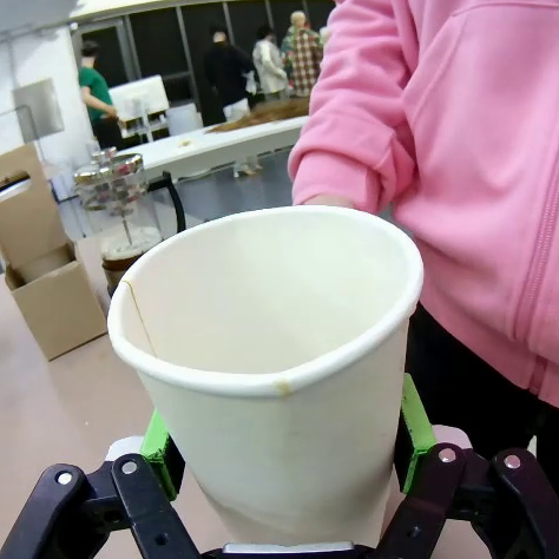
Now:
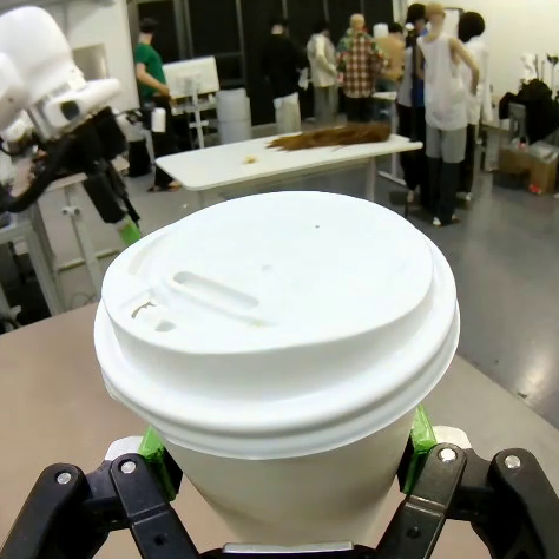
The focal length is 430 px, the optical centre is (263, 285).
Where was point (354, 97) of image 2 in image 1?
[304, 95]
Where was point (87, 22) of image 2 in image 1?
[33, 59]
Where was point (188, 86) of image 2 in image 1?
[137, 107]
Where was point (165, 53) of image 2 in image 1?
[111, 77]
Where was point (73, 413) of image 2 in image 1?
out of view
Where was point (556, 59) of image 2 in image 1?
hidden
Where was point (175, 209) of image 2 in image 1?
hidden
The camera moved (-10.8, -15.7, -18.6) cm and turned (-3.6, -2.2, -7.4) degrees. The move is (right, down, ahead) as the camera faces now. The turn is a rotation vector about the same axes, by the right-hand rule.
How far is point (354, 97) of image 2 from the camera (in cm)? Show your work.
Same point in image 1: (304, 95)
Lens distortion: too large to triangulate
Estimated depth ~ 418.0 cm
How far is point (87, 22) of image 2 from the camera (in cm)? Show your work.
Same point in image 1: (33, 59)
Lens distortion: too large to triangulate
Estimated depth ~ 484.0 cm
